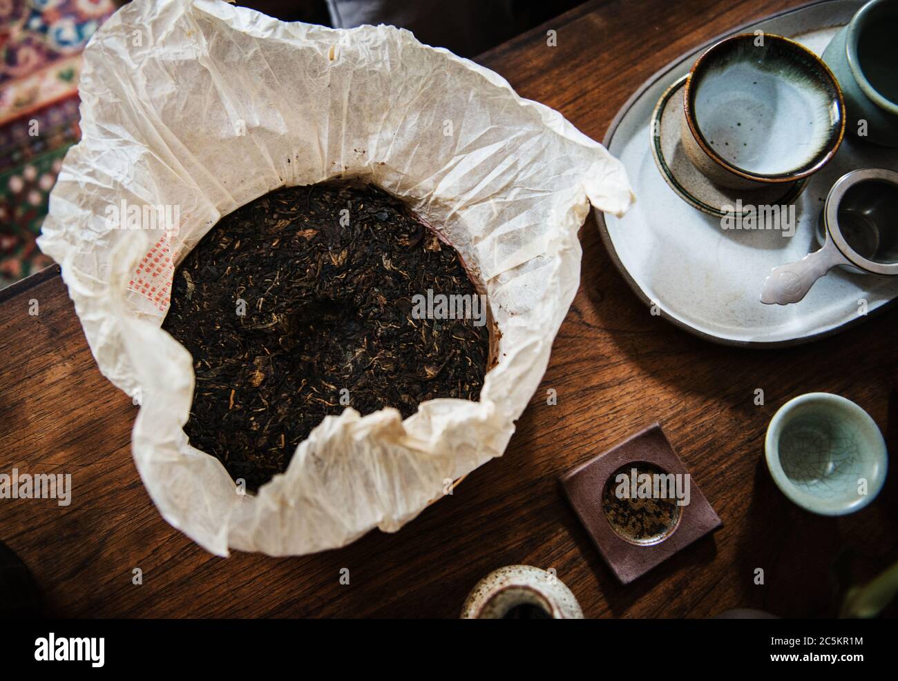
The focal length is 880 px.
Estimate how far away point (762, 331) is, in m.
0.501
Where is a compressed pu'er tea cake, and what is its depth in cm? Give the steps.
Location: (319, 320)
Edges: (195, 366), (464, 269)
Size in the image = √((464 − 195)² + (366 − 269)²) = 286 px
True size ≈ 15.3 cm
Depth = focal length × true size ÷ size in the image = 880 × 15.3 ÷ 286 = 47.1 cm
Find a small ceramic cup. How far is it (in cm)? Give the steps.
Location: (760, 112)
Edges: (684, 116), (843, 107)
Size in the image = √((843 − 684)² + (116 − 107)²) = 159 px
True size ≈ 9.0 cm
Depth = focal length × true size ÷ size in the image = 880 × 9.0 ÷ 159 = 49.8 cm
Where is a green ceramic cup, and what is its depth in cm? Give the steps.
Location: (826, 454)
Edges: (780, 408), (872, 499)
Size in the image = √((872 − 780)² + (499 − 408)²) = 129 px
True size ≈ 7.0 cm
Depth = focal length × true size ÷ size in the image = 880 × 7.0 ÷ 129 = 47.8 cm
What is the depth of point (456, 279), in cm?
48.3
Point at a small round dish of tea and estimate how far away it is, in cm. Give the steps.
Location: (637, 506)
Edges: (615, 470), (661, 540)
Size in the image = √((661 − 615)² + (540 − 470)²) = 84 px
True size ≈ 4.6 cm
Depth = focal length × true size ÷ size in the image = 880 × 4.6 ÷ 84 = 48.2 cm
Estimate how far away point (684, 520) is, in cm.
47.4
